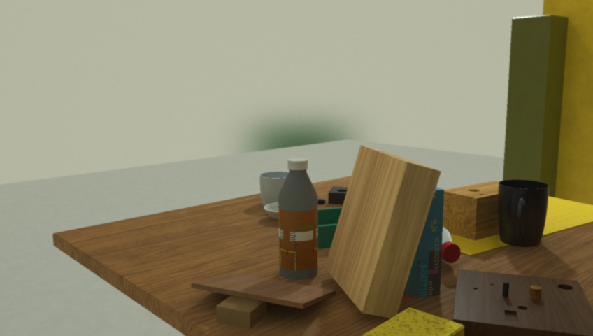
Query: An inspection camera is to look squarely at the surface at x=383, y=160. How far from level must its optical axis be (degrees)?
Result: 17 deg.
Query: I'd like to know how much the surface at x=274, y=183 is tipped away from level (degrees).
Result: 89 deg.
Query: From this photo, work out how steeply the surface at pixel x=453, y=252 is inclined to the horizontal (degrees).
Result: 90 deg.
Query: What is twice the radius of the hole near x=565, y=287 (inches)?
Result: 0.7 inches.
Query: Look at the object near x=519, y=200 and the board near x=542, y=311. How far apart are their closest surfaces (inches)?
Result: 5.8 inches.
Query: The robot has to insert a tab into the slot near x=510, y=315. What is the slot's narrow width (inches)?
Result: 0.5 inches.
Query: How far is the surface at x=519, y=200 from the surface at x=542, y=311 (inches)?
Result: 11.4 inches.
